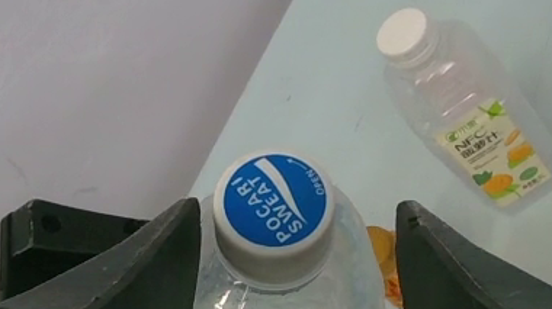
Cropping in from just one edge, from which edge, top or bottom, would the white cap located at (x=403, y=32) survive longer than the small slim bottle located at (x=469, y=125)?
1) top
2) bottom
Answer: 2) bottom
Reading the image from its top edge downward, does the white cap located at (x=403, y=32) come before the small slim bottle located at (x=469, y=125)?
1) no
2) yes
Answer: 2) yes
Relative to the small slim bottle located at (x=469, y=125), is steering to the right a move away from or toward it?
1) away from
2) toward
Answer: 2) toward
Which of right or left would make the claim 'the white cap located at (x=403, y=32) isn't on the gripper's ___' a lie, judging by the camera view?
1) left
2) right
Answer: 2) right
